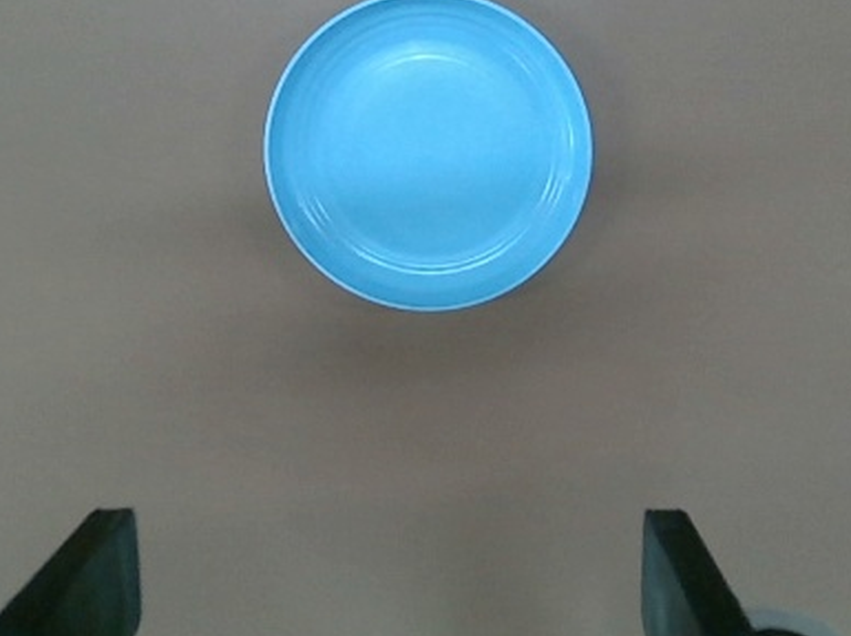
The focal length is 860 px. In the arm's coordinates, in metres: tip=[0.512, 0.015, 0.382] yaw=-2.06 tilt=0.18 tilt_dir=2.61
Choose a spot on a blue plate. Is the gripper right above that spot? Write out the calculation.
Blue plate: pixel (427, 140)
Where the gripper would land: (434, 142)
Error right in the image ≈ -0.004 m
Error up in the image ≈ 0.001 m
Image right, in the arm's axes = (cos(yaw), sin(yaw)) = (cos(-2.06), sin(-2.06)) = (-0.470, -0.883)
Image up, in the arm's axes = (-sin(yaw), cos(yaw)) = (0.883, -0.470)
Move = error right · image right + error up · image up = -0.004 · (-0.470, -0.883) + 0.001 · (0.883, -0.470) = (0.003, 0.003) m
New position = tip + move = (0.512, 0.015) + (0.003, 0.003) = (0.515, 0.018) m
Length of the move = √(0.003² + 0.003²) = 0.004 m
Lined up (within 0.02 m)? 0.004 < 0.02, so yes
